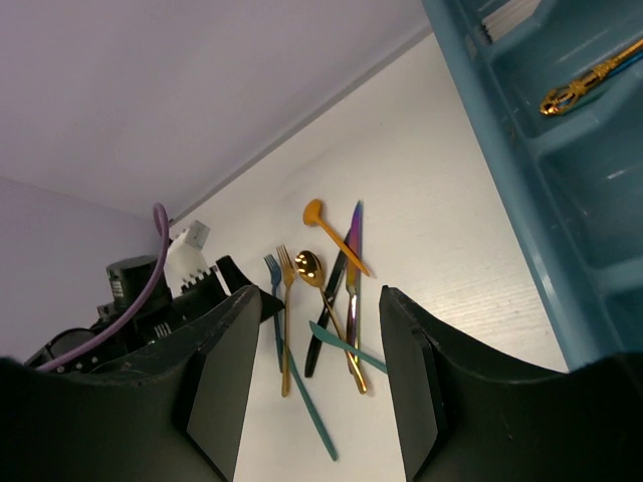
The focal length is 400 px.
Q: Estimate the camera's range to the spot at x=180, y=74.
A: 59.6 centimeters
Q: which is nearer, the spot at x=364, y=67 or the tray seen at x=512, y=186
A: the tray seen at x=512, y=186
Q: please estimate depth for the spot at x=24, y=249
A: 78.3 centimeters
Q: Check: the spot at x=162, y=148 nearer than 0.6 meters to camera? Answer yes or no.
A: no
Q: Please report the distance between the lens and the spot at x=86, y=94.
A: 62.1 centimeters
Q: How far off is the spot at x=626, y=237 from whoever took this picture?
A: 29.7 centimeters
